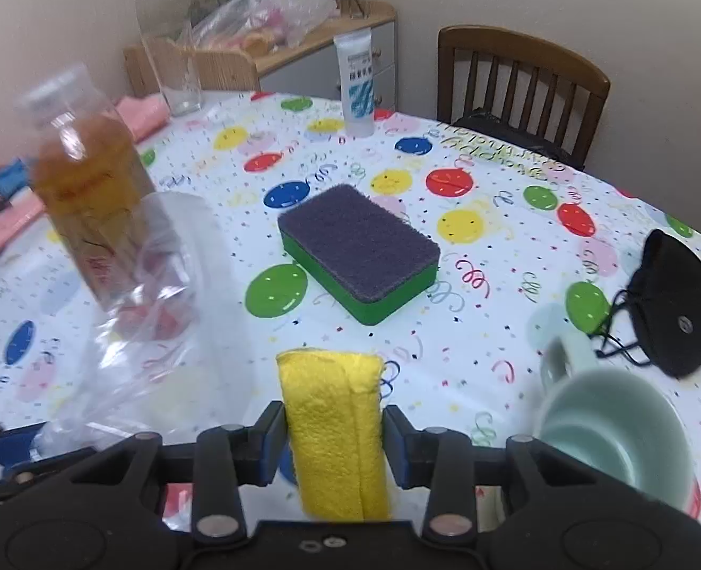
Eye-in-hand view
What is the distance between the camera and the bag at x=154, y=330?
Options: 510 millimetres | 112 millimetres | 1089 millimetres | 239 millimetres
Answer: 239 millimetres
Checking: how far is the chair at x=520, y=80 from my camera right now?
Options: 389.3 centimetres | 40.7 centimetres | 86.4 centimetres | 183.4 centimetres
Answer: 86.4 centimetres
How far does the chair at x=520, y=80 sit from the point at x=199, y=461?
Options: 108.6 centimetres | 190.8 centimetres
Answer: 108.6 centimetres
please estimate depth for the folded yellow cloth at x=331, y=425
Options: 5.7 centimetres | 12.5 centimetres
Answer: 12.5 centimetres
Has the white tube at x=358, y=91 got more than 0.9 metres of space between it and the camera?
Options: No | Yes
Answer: No
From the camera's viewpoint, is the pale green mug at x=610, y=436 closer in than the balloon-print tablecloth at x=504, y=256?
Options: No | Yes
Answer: Yes
